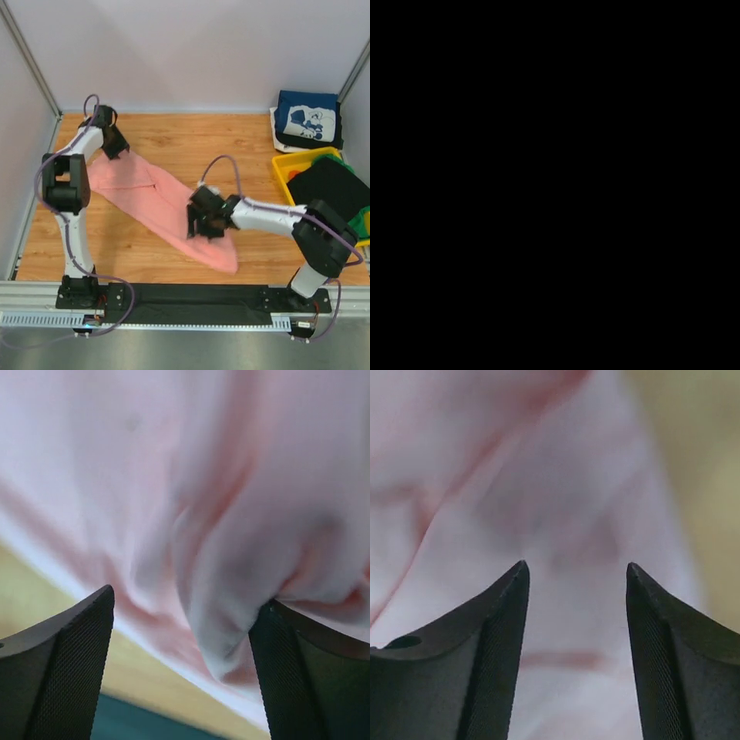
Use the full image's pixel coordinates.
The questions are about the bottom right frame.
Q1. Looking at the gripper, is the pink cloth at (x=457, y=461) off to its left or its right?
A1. left

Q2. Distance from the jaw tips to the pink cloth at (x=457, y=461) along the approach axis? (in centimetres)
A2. roughly 3 centimetres

